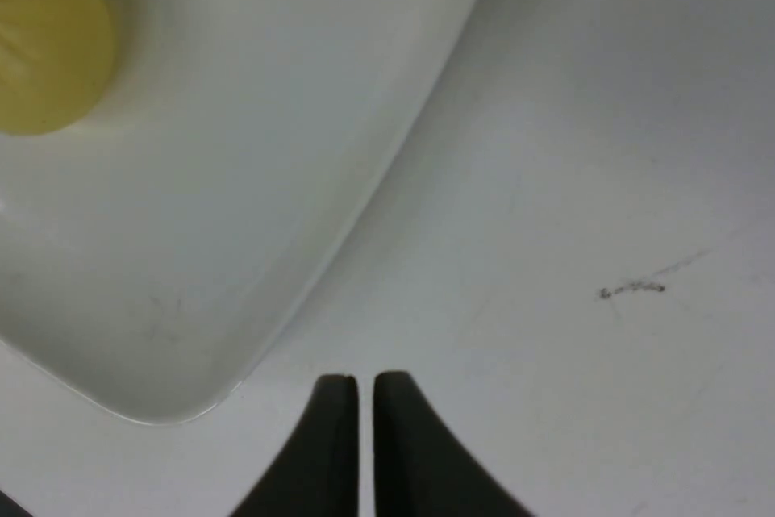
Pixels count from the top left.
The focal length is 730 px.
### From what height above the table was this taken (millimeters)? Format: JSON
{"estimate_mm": 213}

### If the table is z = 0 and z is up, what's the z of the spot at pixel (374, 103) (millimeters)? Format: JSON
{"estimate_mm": 0}

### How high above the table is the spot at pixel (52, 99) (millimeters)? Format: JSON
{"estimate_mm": 32}

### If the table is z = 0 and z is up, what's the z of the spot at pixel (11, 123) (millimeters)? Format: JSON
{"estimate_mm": 33}

